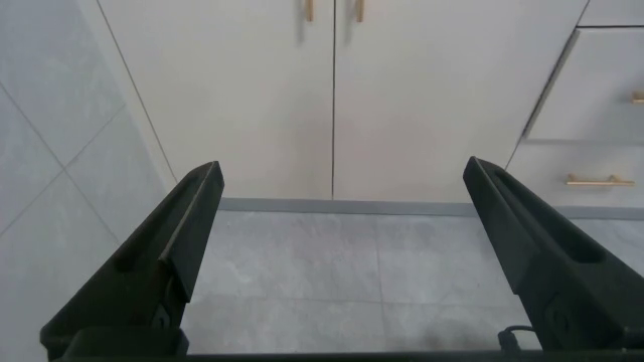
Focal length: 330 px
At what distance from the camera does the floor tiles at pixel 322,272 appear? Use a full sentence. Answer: The distance from the camera to the floor tiles at pixel 322,272 comes out to 850 mm.
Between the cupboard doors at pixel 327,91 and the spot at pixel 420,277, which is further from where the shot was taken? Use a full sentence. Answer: Of the pair the spot at pixel 420,277 and the cupboard doors at pixel 327,91, the one farther out is the spot at pixel 420,277.
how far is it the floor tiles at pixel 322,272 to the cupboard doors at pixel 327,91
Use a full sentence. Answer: The floor tiles at pixel 322,272 and the cupboard doors at pixel 327,91 are 462 mm apart.
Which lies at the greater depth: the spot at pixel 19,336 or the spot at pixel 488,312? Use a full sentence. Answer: From the camera's viewpoint, the farther of the spot at pixel 19,336 and the spot at pixel 488,312 is the spot at pixel 488,312.
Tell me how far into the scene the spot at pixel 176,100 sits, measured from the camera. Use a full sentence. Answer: The spot at pixel 176,100 appears at a camera distance of 675 mm.
